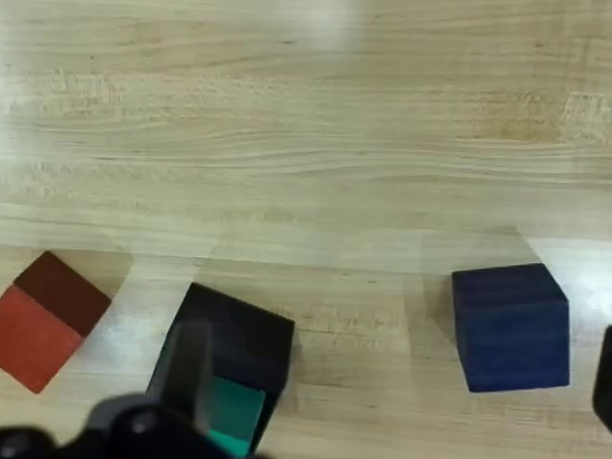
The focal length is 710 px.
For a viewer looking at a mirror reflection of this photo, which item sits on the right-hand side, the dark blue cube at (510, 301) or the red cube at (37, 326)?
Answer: the red cube
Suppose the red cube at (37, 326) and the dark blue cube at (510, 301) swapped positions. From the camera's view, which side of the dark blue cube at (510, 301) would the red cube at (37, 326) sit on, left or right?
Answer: right
